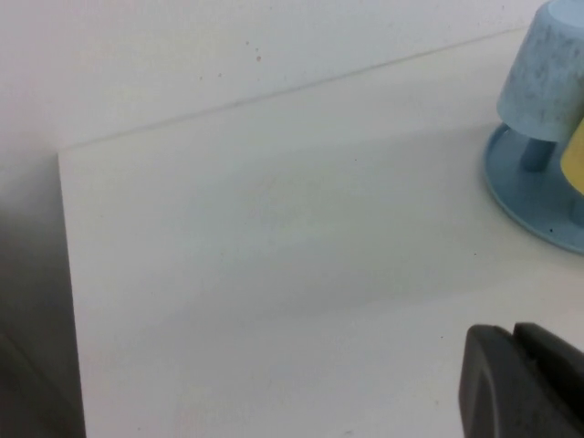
- measured depth of the point at (x=486, y=392): 9.3 cm
- measured depth of the point at (x=177, y=372): 40.0 cm
- measured depth of the point at (x=328, y=155): 55.1 cm
- measured depth of the point at (x=484, y=135): 55.0 cm
- measured depth of the point at (x=441, y=364): 38.8 cm
